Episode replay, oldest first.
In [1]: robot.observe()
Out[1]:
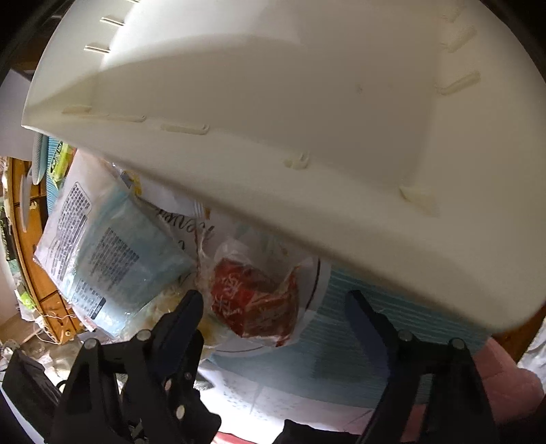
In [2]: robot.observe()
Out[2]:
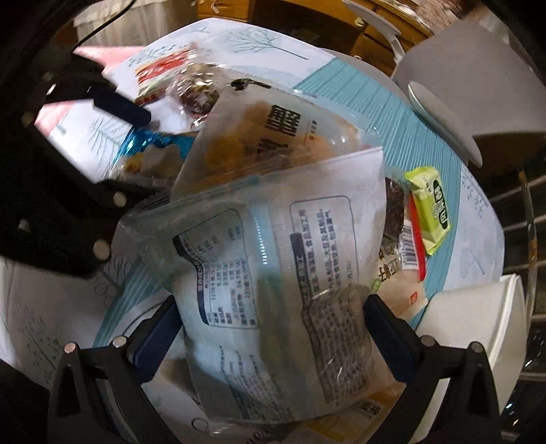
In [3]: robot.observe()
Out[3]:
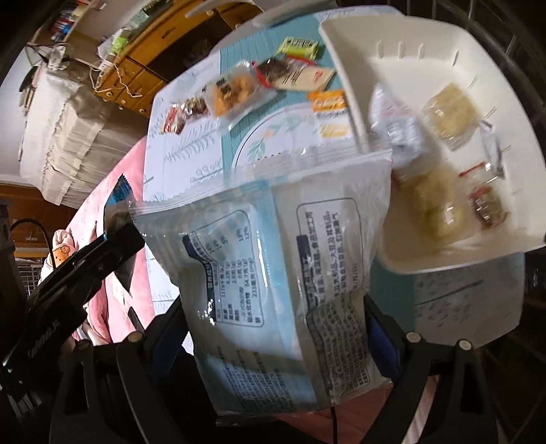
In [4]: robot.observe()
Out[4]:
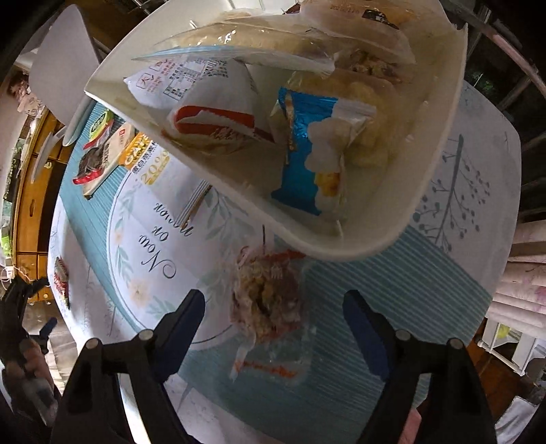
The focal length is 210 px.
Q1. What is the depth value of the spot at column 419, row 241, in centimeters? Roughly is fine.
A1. Approximately 12 cm.

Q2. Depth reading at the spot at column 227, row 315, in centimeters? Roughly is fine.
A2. 15 cm or so.

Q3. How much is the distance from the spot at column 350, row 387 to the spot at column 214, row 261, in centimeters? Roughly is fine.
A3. It comes to 15 cm.

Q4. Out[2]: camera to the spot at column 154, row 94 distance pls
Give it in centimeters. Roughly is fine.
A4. Approximately 13 cm.

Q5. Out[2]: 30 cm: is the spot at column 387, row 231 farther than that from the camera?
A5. no

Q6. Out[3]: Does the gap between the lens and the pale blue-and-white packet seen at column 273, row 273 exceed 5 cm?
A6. yes

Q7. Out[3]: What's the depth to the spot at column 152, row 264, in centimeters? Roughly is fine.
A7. About 36 cm.

